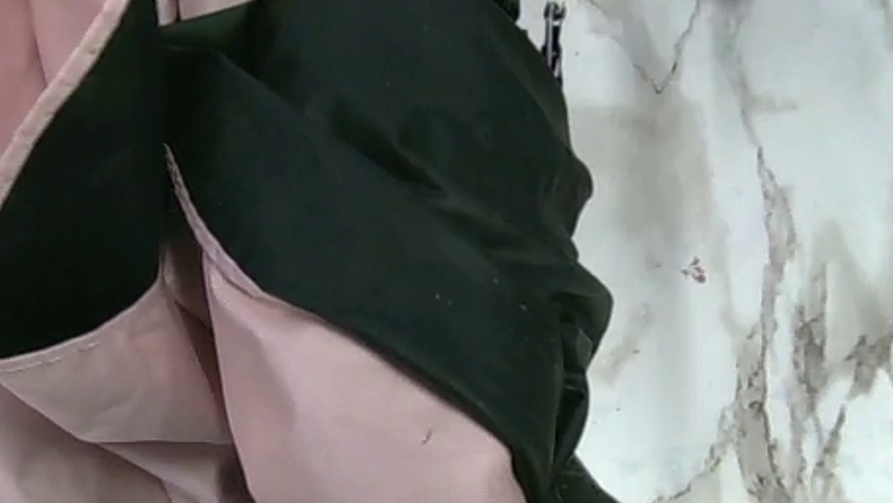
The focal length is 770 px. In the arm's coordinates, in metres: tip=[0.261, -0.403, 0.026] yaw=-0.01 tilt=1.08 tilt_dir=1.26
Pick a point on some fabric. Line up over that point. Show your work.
Fabric: pixel (216, 209)
Where the gripper would land: (453, 444)
Gap right in the image ≈ -0.053 m
Gap up in the image ≈ 0.026 m
Image right, in the arm's axes = (cos(yaw), sin(yaw)) = (cos(-0.01), sin(-0.01)) = (1.000, -0.010)
Image up, in the arm's axes = (-sin(yaw), cos(yaw)) = (0.010, 1.000)
Move = gap right * image right + gap up * image up = -0.053 * (1.000, -0.010) + 0.026 * (0.010, 1.000) = (-0.053, 0.027) m
New position = tip + move = (0.261, -0.403) + (-0.053, 0.027) = (0.208, -0.376) m
Distance to move = sqrt((-0.053)^2 + 0.027^2) = 0.059 m
Lined up to begin with (within 0.02 m)? 0.059 >= 0.02, so no
